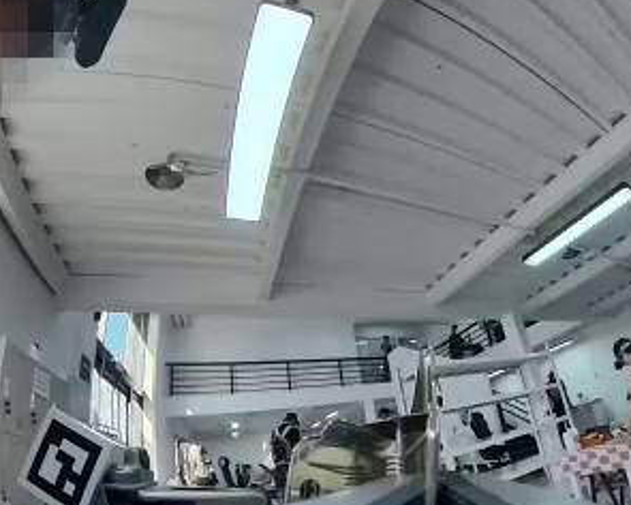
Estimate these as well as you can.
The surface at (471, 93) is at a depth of one hundred sixty-five centimetres.
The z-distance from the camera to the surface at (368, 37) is one hundred forty-seven centimetres.
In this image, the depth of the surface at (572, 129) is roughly one hundred seventy-two centimetres.
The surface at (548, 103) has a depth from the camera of one hundred sixty centimetres.
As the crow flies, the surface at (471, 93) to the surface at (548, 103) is fifty-three centimetres.
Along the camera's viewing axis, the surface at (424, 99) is one hundred seventy-two centimetres out.
